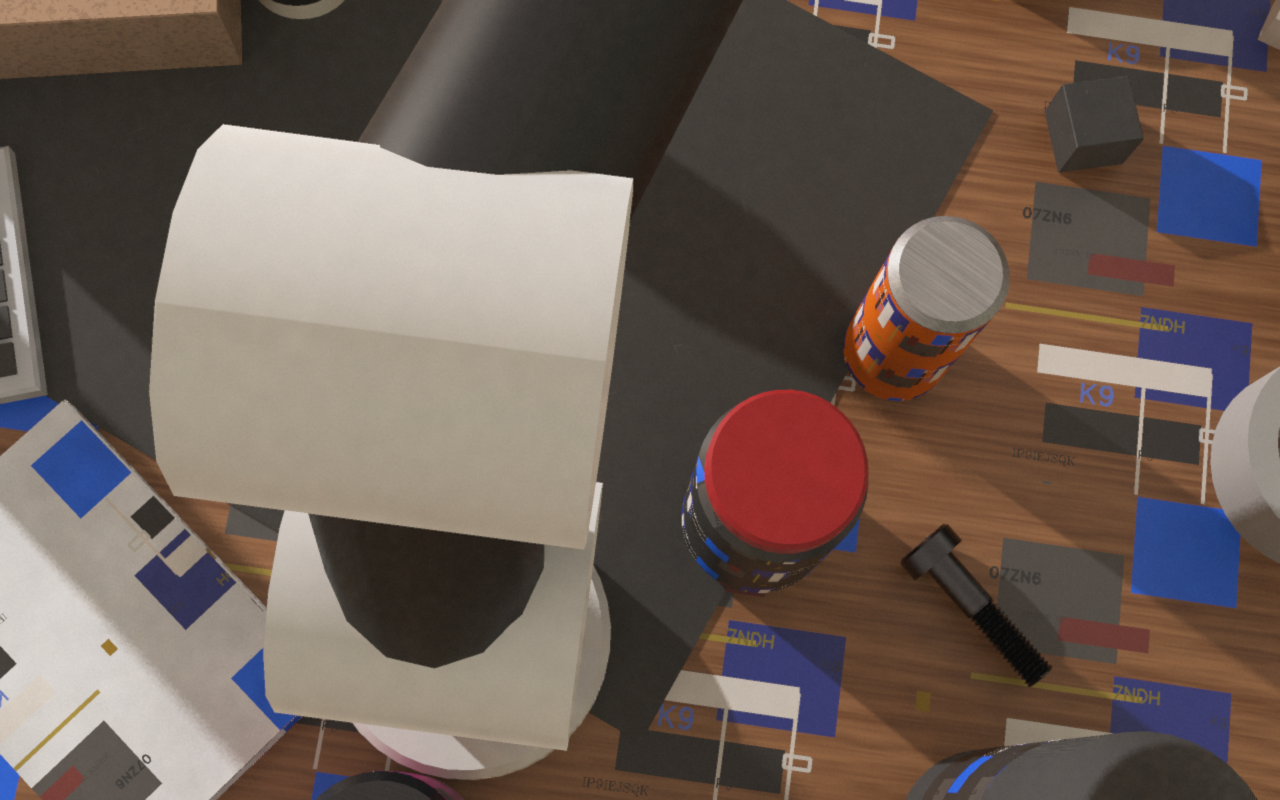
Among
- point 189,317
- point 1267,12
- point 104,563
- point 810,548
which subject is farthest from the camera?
point 1267,12

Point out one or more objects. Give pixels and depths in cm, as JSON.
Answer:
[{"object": "can", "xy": [925, 307], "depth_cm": 70.6}, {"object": "bolt", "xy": [974, 601], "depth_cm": 79.1}]

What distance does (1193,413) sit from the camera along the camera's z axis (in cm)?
84.0

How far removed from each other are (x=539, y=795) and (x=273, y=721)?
130 millimetres

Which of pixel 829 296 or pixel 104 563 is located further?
pixel 829 296

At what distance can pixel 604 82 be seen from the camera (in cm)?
44.7

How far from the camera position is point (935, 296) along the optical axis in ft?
2.319

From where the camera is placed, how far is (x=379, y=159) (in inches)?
16.81

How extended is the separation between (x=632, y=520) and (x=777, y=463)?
0.145 metres

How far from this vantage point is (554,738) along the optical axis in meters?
0.600

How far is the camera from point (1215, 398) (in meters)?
0.842

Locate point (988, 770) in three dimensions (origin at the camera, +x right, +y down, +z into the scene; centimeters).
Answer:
(14.0, 14.9, 66.4)

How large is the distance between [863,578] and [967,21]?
1.007ft

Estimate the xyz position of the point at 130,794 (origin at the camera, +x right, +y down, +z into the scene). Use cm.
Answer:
(-23.5, 18.2, 76.1)

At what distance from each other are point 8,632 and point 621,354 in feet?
1.055

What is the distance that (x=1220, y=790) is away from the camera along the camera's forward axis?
53.8 centimetres

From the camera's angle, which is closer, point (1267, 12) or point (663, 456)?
point (663, 456)

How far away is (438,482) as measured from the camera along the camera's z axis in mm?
414
